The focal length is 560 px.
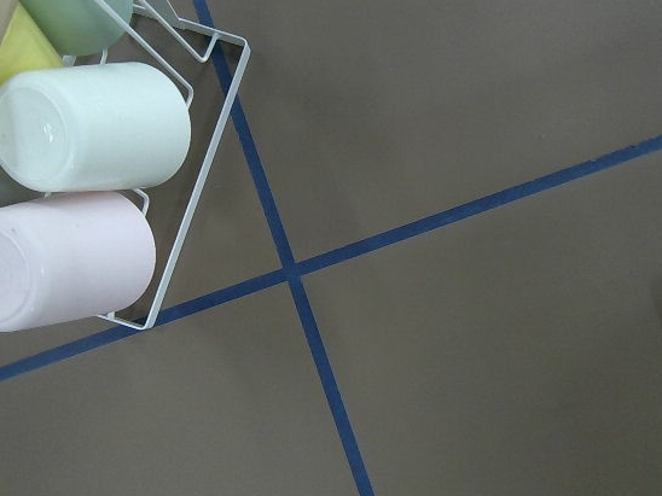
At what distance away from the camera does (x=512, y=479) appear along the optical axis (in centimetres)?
39.0

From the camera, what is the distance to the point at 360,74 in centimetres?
42.0

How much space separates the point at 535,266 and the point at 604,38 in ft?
0.585

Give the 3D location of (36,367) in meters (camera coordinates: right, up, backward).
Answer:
(-0.216, -0.088, -0.413)

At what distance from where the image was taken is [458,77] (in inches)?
16.40

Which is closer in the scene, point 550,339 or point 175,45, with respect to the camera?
point 550,339

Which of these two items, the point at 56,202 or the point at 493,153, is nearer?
the point at 56,202

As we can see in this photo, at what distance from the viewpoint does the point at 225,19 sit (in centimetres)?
42.9

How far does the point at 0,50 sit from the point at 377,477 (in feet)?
1.136

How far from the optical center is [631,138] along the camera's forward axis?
407 mm

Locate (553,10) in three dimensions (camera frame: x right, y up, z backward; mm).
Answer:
(166, 178, -418)

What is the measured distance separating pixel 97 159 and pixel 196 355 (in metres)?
0.178

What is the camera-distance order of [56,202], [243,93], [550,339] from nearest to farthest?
[56,202] < [550,339] < [243,93]

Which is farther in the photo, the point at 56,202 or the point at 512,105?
the point at 512,105

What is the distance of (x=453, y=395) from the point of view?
0.397 metres

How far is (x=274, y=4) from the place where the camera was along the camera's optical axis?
0.428m

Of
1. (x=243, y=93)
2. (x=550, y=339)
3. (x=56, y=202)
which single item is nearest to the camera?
(x=56, y=202)

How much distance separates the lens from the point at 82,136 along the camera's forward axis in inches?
10.65

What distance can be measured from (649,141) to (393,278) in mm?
210

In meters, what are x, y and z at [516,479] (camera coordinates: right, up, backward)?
(0.128, -0.161, -0.390)

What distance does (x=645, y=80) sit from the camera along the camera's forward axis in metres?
0.410

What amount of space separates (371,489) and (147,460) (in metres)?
0.160

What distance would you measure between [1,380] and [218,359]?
0.162 m
